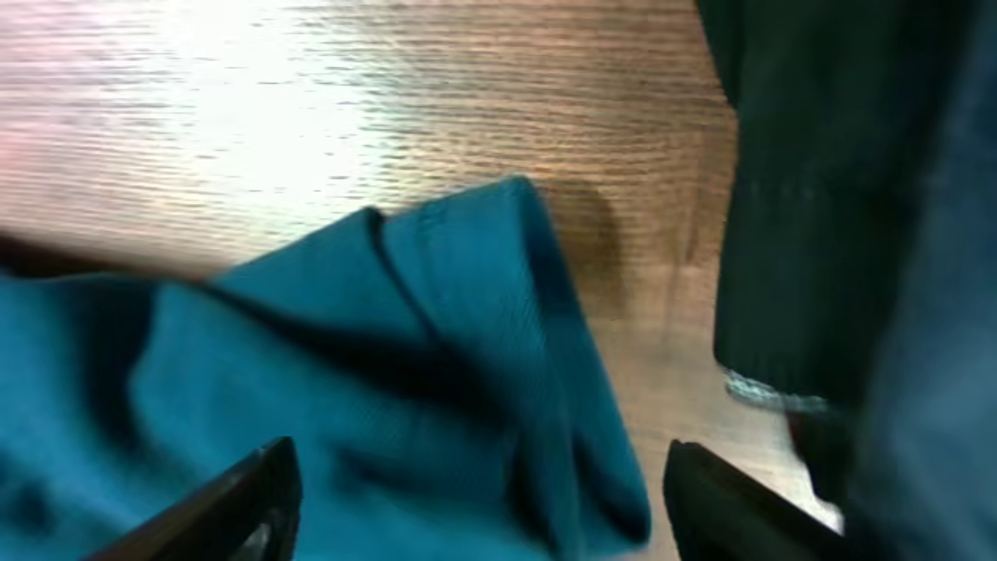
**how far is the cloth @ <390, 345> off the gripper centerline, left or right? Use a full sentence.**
Relative to the jaws, the side-to-side position of the cloth @ <390, 345> is 28 mm to the left.

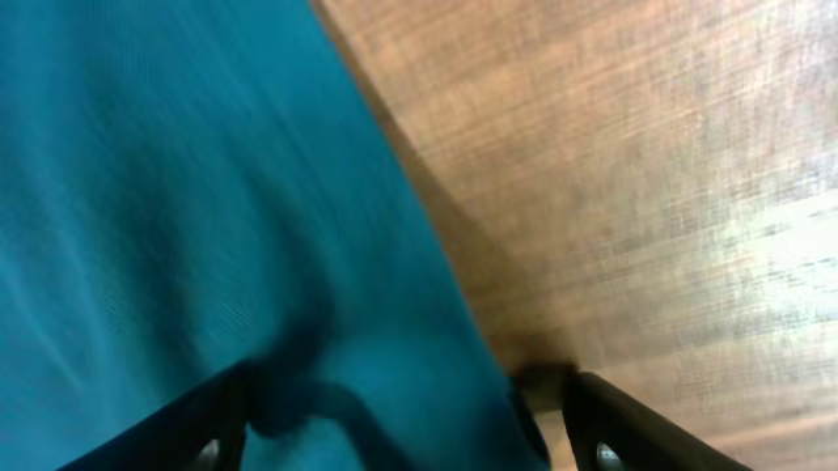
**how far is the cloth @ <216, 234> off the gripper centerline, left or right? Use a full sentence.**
Relative to the jaws, the side-to-side position of the cloth @ <216, 234> is 43 mm to the left.

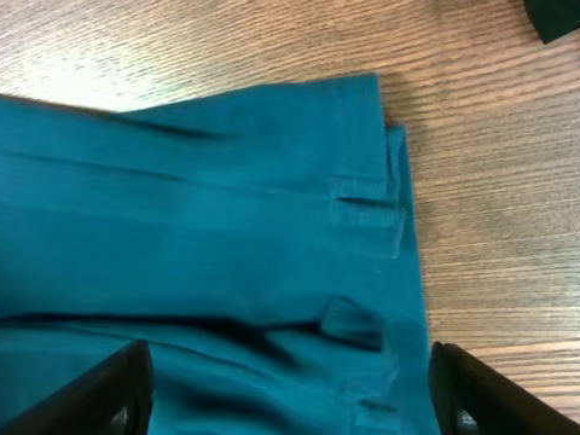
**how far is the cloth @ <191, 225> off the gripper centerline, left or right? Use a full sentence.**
Relative to the jaws, the side-to-side position of the cloth @ <191, 225> is 62 mm to the left.

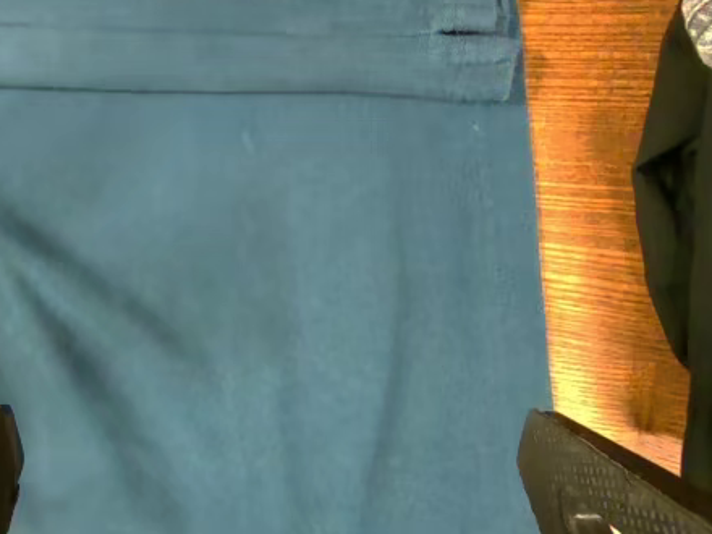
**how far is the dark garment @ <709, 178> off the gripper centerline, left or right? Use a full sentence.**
Relative to the jaws, the side-to-side position of the dark garment @ <709, 178> is 150 mm to the right.

